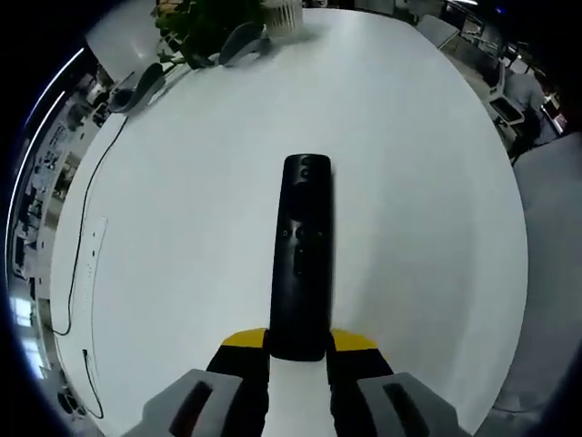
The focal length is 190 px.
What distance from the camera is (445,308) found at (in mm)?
116

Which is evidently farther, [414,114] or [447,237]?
[414,114]

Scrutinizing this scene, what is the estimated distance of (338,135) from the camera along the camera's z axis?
0.545 feet

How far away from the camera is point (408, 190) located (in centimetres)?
14.5

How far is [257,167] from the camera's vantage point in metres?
0.164

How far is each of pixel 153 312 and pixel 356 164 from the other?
0.238m

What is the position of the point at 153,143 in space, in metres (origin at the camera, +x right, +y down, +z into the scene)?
(-0.223, -0.136, 0.202)

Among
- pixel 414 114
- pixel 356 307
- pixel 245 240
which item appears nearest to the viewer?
pixel 356 307

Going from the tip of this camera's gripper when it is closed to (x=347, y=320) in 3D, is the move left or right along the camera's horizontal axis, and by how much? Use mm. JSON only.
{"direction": "right", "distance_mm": 36}

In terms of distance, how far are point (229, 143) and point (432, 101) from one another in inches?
11.05

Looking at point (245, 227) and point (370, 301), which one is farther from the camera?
point (245, 227)

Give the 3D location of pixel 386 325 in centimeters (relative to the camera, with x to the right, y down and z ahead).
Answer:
(6.2, 6.7, 11.9)

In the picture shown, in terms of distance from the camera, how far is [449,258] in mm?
126

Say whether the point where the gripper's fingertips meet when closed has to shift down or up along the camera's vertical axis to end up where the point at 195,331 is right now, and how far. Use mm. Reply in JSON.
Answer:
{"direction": "down", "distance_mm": 32}

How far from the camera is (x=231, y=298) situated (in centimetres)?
13.5

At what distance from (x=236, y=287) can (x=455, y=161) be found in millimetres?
248

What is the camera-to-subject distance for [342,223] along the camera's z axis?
0.142 m

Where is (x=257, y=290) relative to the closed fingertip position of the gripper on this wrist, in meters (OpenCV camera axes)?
(-0.029, -0.009, 0.011)

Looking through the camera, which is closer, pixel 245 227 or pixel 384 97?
pixel 245 227

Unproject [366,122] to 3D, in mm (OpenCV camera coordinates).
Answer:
(68, -116, 169)

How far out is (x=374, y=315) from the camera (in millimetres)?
122

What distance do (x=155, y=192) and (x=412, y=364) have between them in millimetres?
305

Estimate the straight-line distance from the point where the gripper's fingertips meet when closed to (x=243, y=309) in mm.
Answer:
42

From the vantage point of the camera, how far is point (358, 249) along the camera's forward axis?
0.136 meters

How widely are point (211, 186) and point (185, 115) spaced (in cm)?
16.4

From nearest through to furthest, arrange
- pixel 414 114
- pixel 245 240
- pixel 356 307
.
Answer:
pixel 356 307 < pixel 245 240 < pixel 414 114

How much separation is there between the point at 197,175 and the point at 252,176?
0.063m
